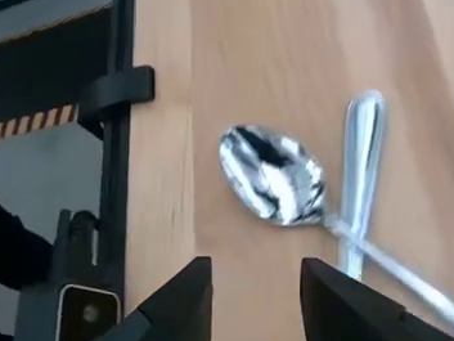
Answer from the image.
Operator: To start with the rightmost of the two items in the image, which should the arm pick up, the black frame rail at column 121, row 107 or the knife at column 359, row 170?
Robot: The knife
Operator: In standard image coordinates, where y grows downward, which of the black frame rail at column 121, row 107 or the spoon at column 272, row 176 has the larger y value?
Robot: The spoon
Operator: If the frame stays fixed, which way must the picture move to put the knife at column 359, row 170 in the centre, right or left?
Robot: Left
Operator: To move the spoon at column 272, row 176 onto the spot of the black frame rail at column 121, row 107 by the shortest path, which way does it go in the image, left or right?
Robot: Left
